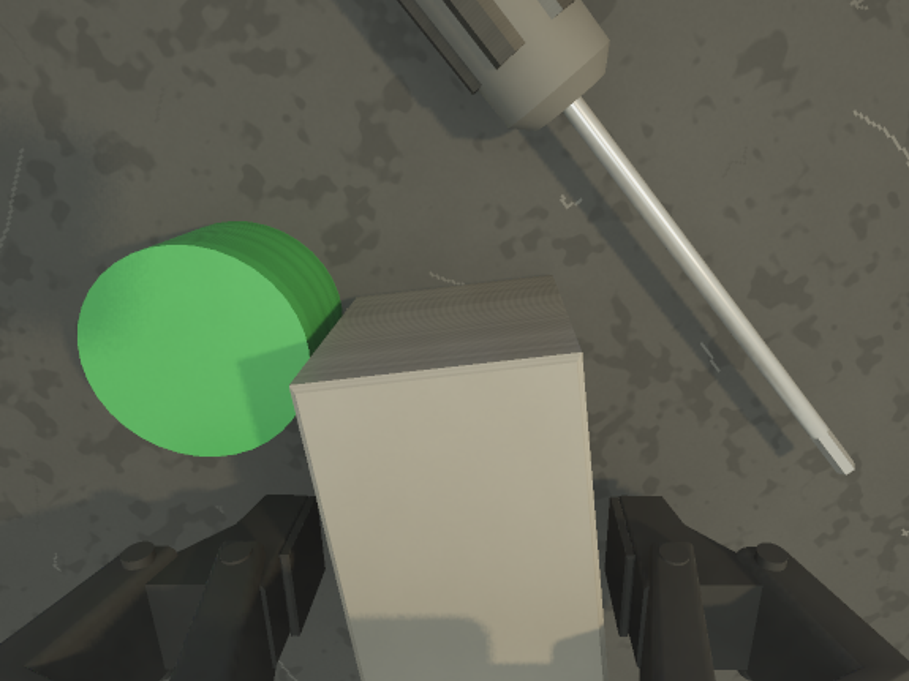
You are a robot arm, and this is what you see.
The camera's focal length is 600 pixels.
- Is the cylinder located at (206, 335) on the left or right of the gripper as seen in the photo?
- Left, as far as I can tell.
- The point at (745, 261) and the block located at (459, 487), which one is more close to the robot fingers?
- The block located at (459, 487) is the closer one.
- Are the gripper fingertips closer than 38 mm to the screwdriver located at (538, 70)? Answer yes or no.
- No.
